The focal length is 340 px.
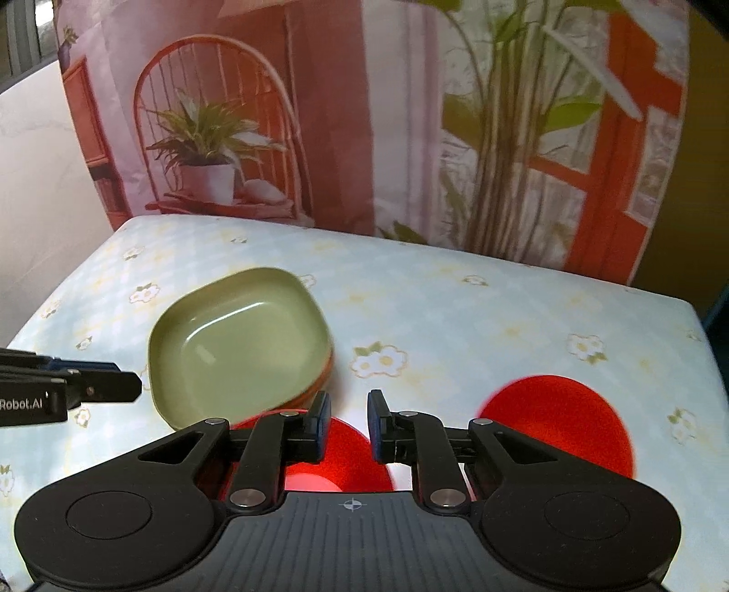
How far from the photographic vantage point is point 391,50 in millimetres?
310

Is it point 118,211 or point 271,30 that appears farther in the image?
point 118,211

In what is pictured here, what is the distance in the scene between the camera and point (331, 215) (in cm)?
53.8

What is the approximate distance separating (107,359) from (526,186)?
1.740 feet

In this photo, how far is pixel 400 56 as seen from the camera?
0.31 m

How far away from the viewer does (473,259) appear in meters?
0.39

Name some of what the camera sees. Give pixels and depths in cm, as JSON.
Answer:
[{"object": "printed plant backdrop curtain", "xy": [501, 137], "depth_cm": 33.2}]

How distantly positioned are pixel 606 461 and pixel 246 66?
60.6 centimetres

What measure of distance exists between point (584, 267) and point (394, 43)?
372 millimetres

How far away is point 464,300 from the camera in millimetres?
333

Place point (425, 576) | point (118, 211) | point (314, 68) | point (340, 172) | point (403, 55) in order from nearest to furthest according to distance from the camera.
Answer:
1. point (425, 576)
2. point (403, 55)
3. point (314, 68)
4. point (340, 172)
5. point (118, 211)

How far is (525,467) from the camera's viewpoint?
61mm

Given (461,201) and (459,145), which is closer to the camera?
(459,145)

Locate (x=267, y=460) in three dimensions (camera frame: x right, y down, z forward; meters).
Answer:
(-0.018, 0.032, 0.070)

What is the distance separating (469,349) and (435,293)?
8.0 cm

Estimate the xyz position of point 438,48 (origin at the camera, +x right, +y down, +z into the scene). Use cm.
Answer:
(10.2, -30.7, 28.9)

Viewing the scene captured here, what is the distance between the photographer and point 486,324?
30.7 centimetres

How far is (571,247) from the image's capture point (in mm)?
368
